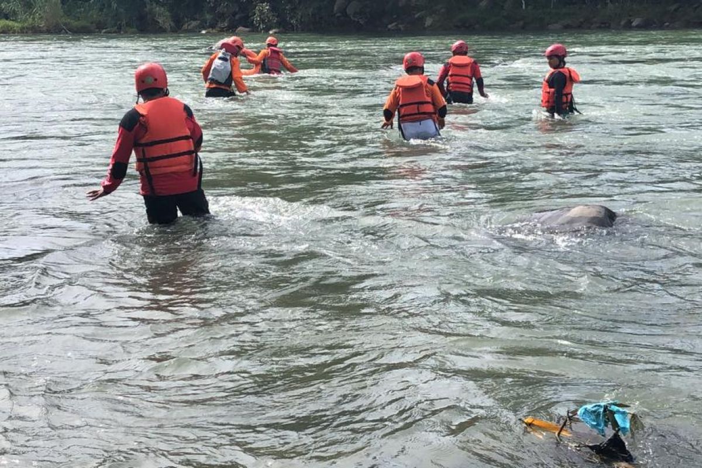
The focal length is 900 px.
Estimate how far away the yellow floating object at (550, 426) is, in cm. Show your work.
Endpoints: (523, 421), (571, 433)
Real size ≈ 23.8 cm
Apparent size = sqrt((571 - 523)^2 + (433 - 421)^2) = 49 px
Distance = focal length * real size / apparent size = 900 * 23.8 / 49 = 437.1 cm
